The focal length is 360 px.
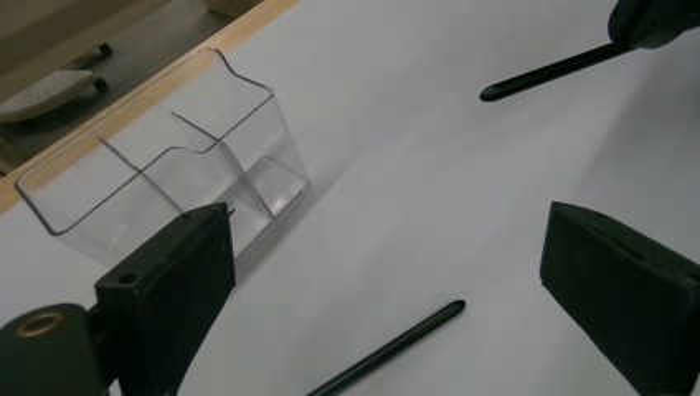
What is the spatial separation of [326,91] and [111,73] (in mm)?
1790

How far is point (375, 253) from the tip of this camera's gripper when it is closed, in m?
0.12

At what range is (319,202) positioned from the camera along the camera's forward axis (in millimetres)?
264

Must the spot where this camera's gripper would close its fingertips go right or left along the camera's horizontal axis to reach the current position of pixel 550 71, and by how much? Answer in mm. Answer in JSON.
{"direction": "right", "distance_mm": 81}

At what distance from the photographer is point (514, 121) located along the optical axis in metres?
0.28

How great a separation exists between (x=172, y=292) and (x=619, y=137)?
0.965 ft

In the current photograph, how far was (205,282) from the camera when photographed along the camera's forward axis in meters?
0.08

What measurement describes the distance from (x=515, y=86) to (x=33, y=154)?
1.81m

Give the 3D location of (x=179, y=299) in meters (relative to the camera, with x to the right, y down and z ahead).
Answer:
(-0.033, 0.020, 0.070)

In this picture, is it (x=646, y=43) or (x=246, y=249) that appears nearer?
(x=646, y=43)

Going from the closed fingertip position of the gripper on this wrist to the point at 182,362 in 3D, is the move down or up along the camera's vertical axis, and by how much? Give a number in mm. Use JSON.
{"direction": "down", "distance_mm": 27}

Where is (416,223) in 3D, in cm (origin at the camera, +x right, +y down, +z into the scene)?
(4.5, 1.8, 23.9)

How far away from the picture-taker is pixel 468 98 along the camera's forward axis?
0.985 feet

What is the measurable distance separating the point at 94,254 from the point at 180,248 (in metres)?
0.13

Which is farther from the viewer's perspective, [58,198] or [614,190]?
[614,190]

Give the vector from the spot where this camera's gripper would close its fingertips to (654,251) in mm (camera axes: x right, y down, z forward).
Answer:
(47, 4, -45)

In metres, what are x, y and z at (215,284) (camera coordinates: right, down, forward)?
(-0.032, 0.021, 0.084)

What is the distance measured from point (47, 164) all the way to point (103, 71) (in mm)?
1907

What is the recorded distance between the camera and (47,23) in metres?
1.05

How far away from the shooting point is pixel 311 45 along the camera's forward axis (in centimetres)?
39.3

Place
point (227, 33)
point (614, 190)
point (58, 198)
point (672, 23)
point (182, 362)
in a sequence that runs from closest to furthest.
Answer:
1. point (182, 362)
2. point (672, 23)
3. point (58, 198)
4. point (614, 190)
5. point (227, 33)

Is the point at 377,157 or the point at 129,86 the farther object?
the point at 129,86

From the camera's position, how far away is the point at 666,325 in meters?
0.06

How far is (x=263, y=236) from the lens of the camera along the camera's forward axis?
255 mm

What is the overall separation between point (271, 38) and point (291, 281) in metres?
0.31

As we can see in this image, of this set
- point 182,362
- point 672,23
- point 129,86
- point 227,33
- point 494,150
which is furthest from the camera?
point 129,86

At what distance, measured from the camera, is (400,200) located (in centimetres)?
25.2
